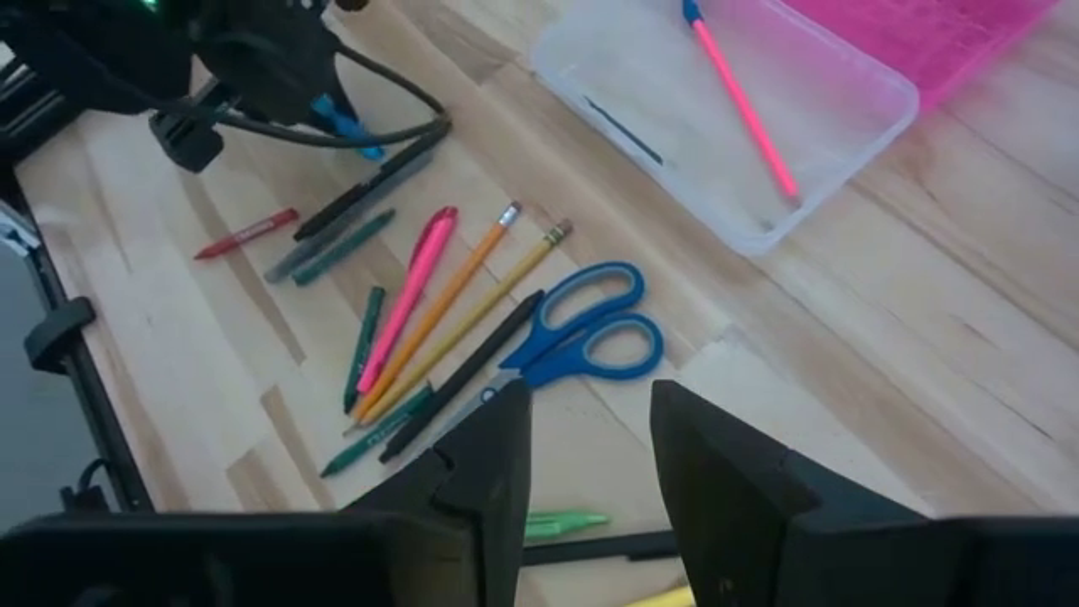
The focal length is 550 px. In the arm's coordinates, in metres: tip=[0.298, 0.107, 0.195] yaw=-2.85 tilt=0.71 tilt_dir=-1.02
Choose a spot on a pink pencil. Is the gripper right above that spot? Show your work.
Pink pencil: pixel (735, 93)
Where the gripper would land: (642, 457)
Gap right in the image ≈ 0.075 m
Gap up in the image ≈ 0.232 m
Image right, in the arm's axes = (cos(yaw), sin(yaw)) = (cos(-2.85), sin(-2.85)) = (-0.958, -0.287)
Image up, in the arm's axes = (-sin(yaw), cos(yaw)) = (0.287, -0.958)
Move = gap right · image right + gap up · image up = 0.075 · (-0.958, -0.287) + 0.232 · (0.287, -0.958) = (-0.005, -0.244) m
New position = tip + move = (0.298, 0.107) + (-0.005, -0.244) = (0.293, -0.137) m
Distance to move = √((-0.005)² + (-0.244)²) = 0.244 m
Lined up (within 0.02 m)? 0.244 ≥ 0.02, so no
